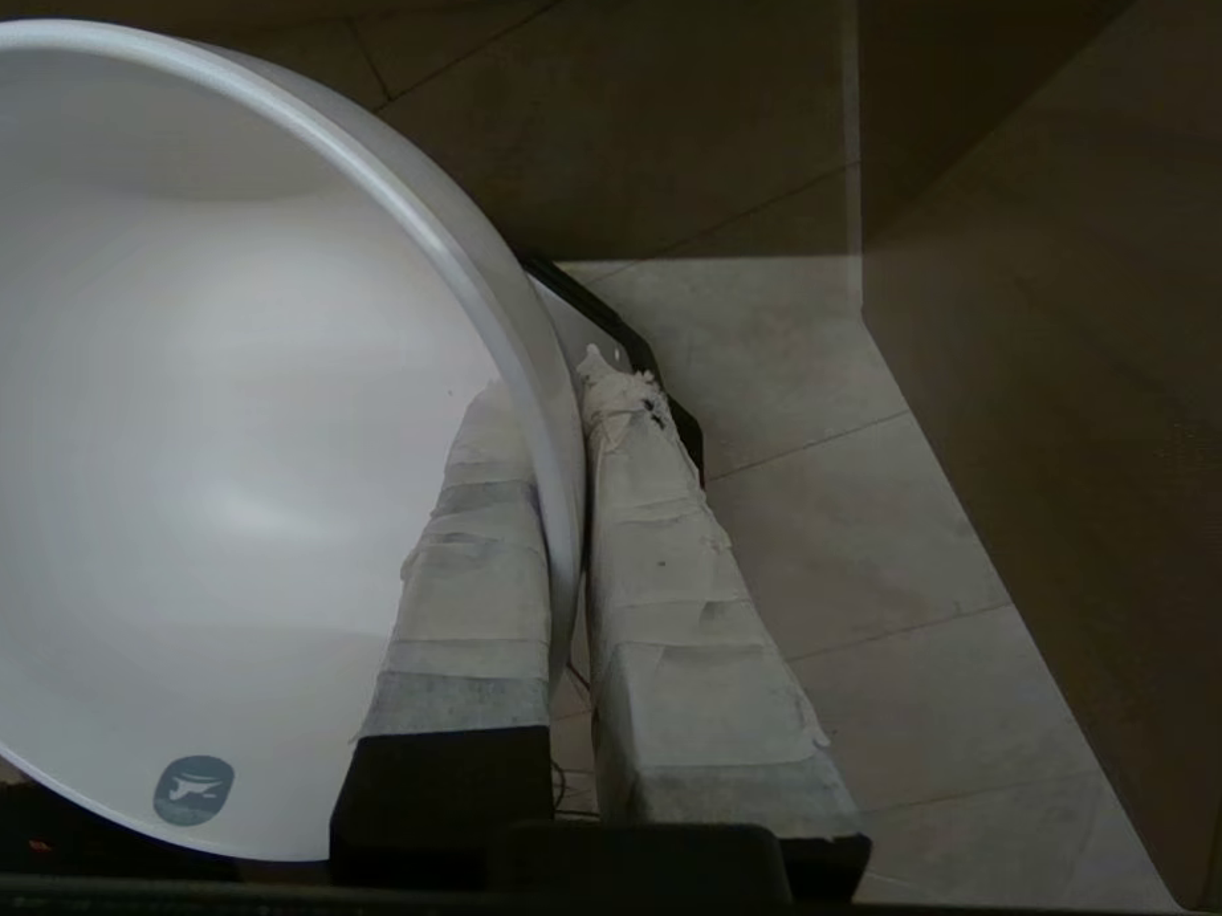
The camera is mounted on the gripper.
The white bowl at pixel (146, 308) is the goal: which vertical direction on screen gets the small grey-blue sticker there?
[a] up [b] down
a
Is the small grey-blue sticker wider than a width of 0.03 meters?
[a] Yes [b] No
b
